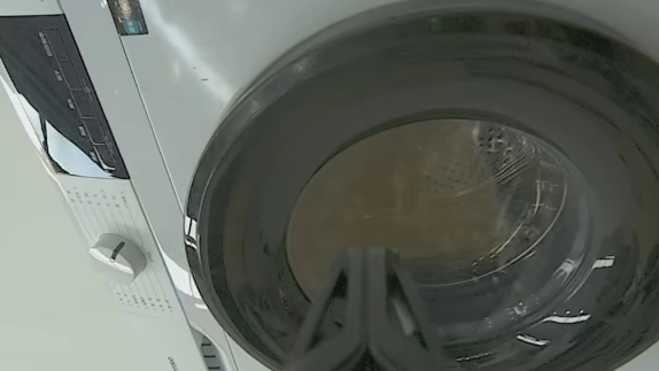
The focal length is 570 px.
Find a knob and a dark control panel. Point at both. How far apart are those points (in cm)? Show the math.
Knob: pixel (119, 254), depth ≈ 57.8 cm
Dark control panel: pixel (53, 102), depth ≈ 48.5 cm
Gap across the image ≈ 13.5 cm
Depth gap = 57.8 − 48.5 = 9.3 cm
Straight-line distance = √(gap across the image² + depth gap²) = √(13.5² + 9.3²) = 16.4 cm
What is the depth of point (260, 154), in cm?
45.2
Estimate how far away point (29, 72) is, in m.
0.472
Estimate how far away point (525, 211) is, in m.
0.577
